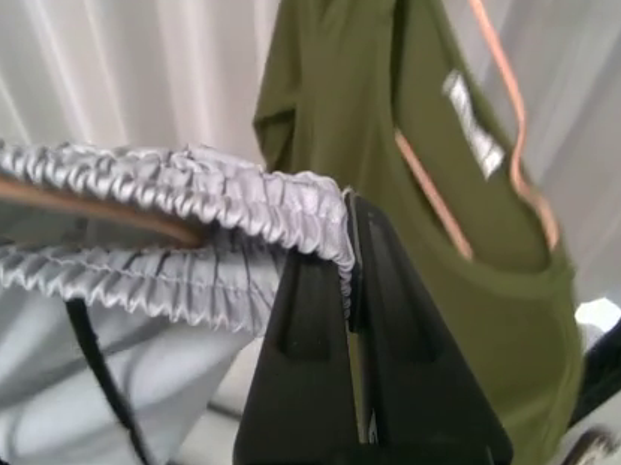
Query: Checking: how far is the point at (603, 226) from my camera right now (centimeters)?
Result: About 110.7 cm.
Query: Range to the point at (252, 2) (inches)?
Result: About 39.0 in.
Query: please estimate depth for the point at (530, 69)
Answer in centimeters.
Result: About 90.2 cm.
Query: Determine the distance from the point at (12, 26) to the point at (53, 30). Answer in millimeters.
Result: About 130 mm.
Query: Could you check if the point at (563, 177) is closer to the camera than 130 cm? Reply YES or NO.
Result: YES.
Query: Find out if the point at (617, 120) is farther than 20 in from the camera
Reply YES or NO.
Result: YES.
